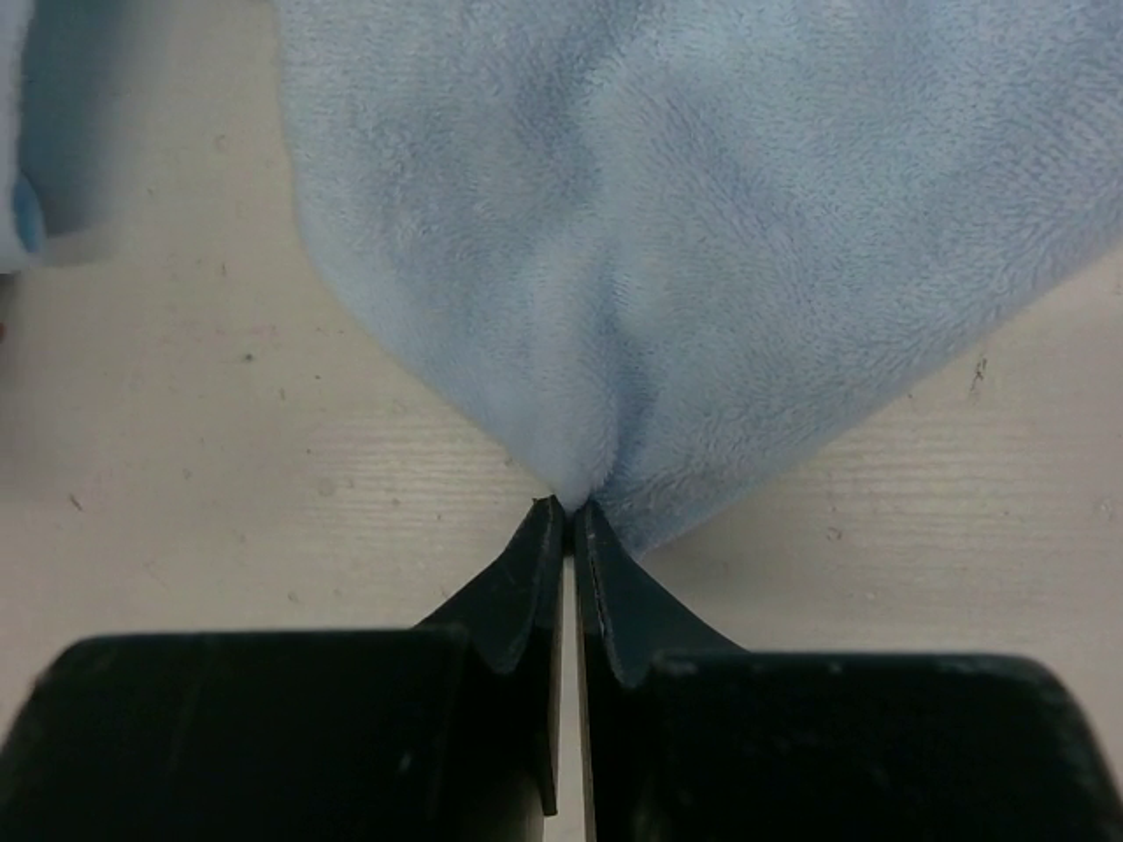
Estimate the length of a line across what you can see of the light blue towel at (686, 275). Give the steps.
Real span ~ 14.2 cm
Opposite edges: (323, 275), (1067, 275)
Apparent span = 1067 - 323 = 744 px
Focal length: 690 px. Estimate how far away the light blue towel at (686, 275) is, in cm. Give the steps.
Distance = focal length * real span / apparent span = 690 * 14.2 / 744 = 13.2 cm
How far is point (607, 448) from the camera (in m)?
0.144
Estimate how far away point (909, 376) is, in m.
0.132
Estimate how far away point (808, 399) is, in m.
0.137
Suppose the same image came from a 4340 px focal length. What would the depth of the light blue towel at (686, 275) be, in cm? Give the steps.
Distance = focal length * real span / apparent span = 4340 * 14.2 / 744 = 82.8 cm
